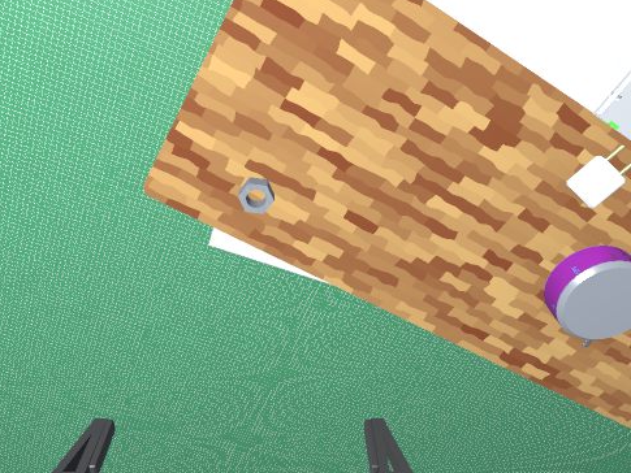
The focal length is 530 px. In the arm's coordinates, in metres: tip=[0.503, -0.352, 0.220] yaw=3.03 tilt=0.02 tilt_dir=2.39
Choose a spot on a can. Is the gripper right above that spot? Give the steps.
Can: pixel (591, 293)
Spot straight below the gripper: (270, 109)
Offset right in the image ~ 0.275 m
Offset up in the image ~ -0.150 m
Image right, in the arm's axes = (cos(yaw), sin(yaw)) = (cos(3.03), sin(3.03)) = (-0.994, 0.111)
Image up, in the arm's axes = (-sin(yaw), cos(yaw)) = (-0.111, -0.994)
Move = offset right * image right + offset up * image up = 0.275 * (-0.994, 0.111) + (-0.150) * (-0.111, -0.994) = (-0.257, 0.180) m
New position = tip + move = (0.503, -0.352) + (-0.257, 0.180) = (0.246, -0.172) m
Length of the move = sqrt((-0.257)**2 + 0.180**2) = 0.314 m
Lined up (within 0.02 m)? 0.314 >= 0.02, so no
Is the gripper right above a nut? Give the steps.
Nut: pixel (254, 204)
Spot straight below the gripper: (270, 109)
Offset right in the image ~ -0.014 m
Offset up in the image ~ -0.078 m
Image right, in the arm's axes = (cos(yaw), sin(yaw)) = (cos(3.03), sin(3.03)) = (-0.994, 0.111)
Image up, in the arm's axes = (-sin(yaw), cos(yaw)) = (-0.111, -0.994)
Move = offset right * image right + offset up * image up = -0.014 * (-0.994, 0.111) + (-0.078) * (-0.111, -0.994) = (0.023, 0.076) m
New position = tip + move = (0.503, -0.352) + (0.023, 0.076) = (0.526, -0.276) m
Length of the move = sqrt(0.023**2 + 0.076**2) = 0.079 m
Lined up (within 0.02 m)? 0.079 >= 0.02, so no
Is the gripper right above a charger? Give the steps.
Charger: pixel (597, 179)
Spot straight below the gripper: (270, 109)
Offset right in the image ~ 0.265 m
Offset up in the image ~ -0.053 m
Image right, in the arm's axes = (cos(yaw), sin(yaw)) = (cos(3.03), sin(3.03)) = (-0.994, 0.111)
Image up, in the arm's axes = (-sin(yaw), cos(yaw)) = (-0.111, -0.994)
Move = offset right * image right + offset up * image up = 0.265 * (-0.994, 0.111) + (-0.053) * (-0.111, -0.994) = (-0.258, 0.082) m
New position = tip + move = (0.503, -0.352) + (-0.258, 0.082) = (0.245, -0.270) m
Length of the move = sqrt((-0.258)**2 + 0.082**2) = 0.271 m
Lined up (within 0.02 m)? 0.271 >= 0.02, so no
